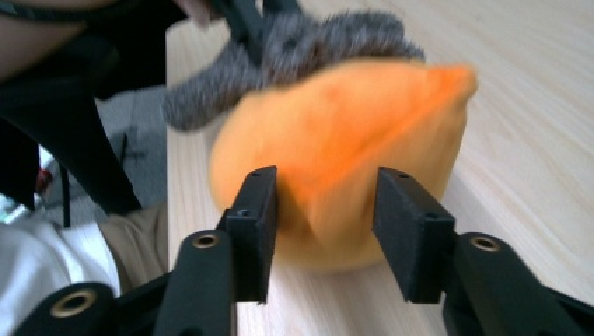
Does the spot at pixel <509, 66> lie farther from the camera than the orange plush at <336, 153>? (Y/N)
Y
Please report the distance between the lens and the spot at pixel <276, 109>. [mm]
Roughly 135 millimetres.
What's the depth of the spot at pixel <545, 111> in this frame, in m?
Close to 0.23 metres.
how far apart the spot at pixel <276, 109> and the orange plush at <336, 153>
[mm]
Somewhere around 37 millimetres.
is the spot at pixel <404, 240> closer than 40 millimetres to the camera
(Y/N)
N
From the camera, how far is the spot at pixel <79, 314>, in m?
The depth is 0.05 metres.
